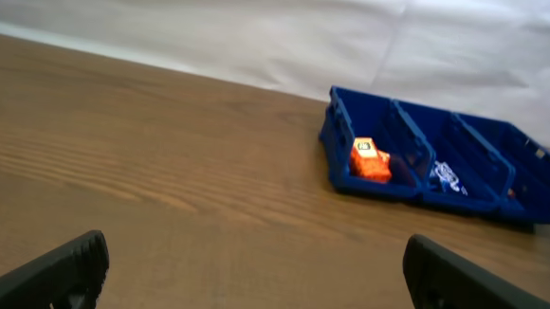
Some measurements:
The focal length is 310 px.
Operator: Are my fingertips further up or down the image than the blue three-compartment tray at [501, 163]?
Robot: down
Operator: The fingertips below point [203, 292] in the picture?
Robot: no
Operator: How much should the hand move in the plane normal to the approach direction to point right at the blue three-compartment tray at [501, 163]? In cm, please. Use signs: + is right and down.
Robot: (29, 12)
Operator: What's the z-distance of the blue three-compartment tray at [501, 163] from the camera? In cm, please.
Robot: 37
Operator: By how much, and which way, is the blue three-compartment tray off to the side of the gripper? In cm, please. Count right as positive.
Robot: 29
